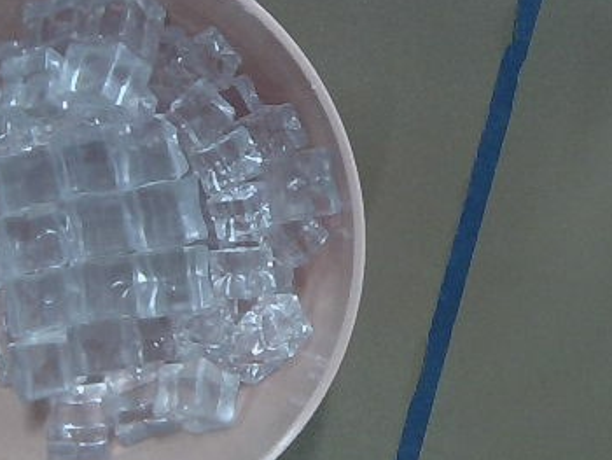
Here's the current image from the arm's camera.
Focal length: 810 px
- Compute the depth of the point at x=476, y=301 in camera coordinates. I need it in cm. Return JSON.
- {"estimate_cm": 35.1}
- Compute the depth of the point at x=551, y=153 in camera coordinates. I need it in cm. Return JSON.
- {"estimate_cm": 34.3}
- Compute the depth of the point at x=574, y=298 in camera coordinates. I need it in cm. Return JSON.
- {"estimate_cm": 34.7}
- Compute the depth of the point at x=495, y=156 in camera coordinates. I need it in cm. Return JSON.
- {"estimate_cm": 34.5}
